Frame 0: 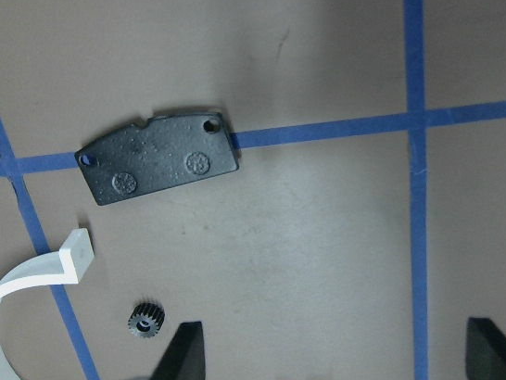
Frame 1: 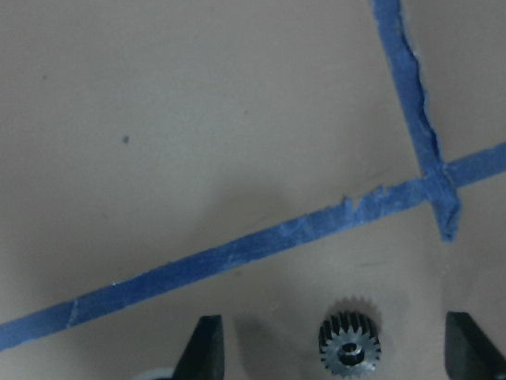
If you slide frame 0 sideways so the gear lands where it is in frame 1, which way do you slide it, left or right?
right

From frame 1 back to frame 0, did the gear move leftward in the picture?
yes

